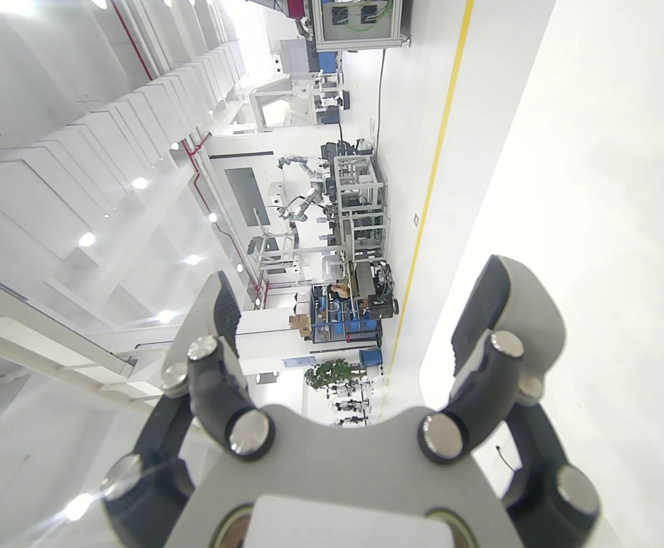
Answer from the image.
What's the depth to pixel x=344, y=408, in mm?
7039 millimeters
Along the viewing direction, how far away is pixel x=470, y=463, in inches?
2.2 inches
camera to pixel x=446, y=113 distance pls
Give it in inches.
67.9 inches
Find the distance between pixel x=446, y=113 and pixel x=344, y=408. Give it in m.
7.153 meters
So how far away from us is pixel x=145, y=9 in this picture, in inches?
171.5 inches
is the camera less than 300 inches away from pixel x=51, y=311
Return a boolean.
True
